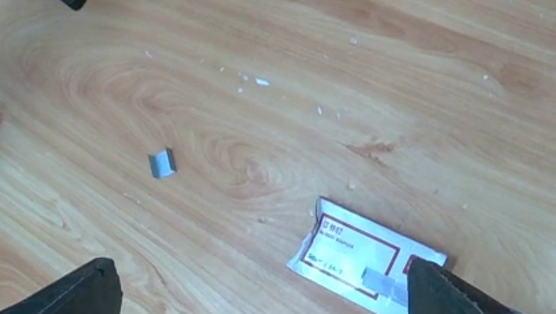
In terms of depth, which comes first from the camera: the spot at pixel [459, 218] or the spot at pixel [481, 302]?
The spot at pixel [481, 302]

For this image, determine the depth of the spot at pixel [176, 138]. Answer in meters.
0.336 m

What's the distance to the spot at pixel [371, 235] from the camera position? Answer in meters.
0.272 m

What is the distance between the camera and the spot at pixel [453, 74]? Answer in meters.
0.285 m

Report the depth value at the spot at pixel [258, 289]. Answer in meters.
0.299 m

